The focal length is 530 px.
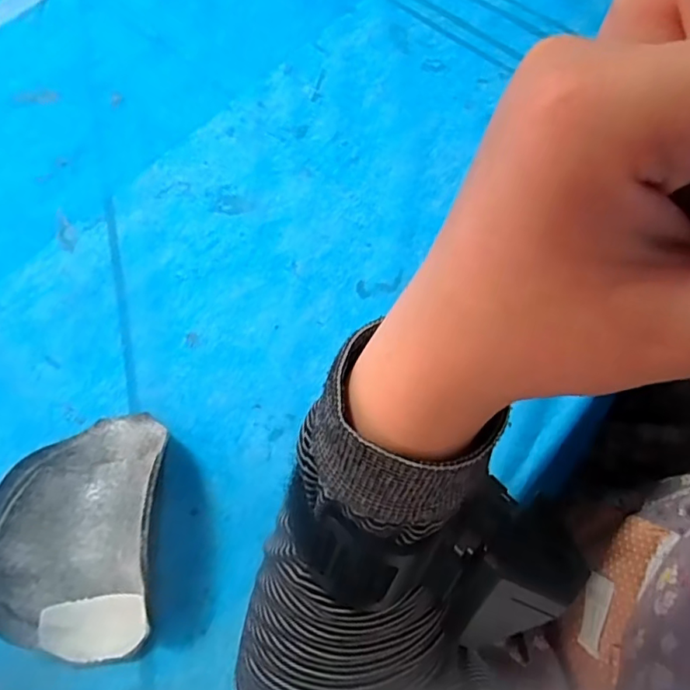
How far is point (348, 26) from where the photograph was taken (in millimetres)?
507

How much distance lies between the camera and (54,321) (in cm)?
45.8

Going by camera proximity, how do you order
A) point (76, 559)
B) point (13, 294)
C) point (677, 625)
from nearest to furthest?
point (677, 625)
point (76, 559)
point (13, 294)

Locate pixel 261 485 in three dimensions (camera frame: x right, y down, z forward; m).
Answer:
(-0.050, 0.090, 0.378)

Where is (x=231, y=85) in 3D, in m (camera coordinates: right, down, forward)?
(-0.103, -0.249, 0.504)

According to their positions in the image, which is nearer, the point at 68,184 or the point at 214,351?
the point at 214,351

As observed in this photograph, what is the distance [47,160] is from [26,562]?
341 millimetres

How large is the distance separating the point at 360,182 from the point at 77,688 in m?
0.382

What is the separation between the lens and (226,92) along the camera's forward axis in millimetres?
502

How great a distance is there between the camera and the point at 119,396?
42.2 cm

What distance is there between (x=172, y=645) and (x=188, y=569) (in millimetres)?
41

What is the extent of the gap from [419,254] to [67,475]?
282 mm

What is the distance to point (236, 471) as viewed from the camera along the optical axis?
38.5cm

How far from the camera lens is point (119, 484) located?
0.390 m

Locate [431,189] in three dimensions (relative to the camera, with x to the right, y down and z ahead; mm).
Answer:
(75, -133, 426)

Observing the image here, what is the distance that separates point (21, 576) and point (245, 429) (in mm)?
145

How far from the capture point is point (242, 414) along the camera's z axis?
1.301ft

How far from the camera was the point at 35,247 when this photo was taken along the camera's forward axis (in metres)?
0.486

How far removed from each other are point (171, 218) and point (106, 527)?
23.9 centimetres

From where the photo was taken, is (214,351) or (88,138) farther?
(88,138)

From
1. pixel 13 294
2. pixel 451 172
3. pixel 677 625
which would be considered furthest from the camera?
pixel 13 294

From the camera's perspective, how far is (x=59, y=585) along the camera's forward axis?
374 millimetres

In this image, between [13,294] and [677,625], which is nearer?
[677,625]
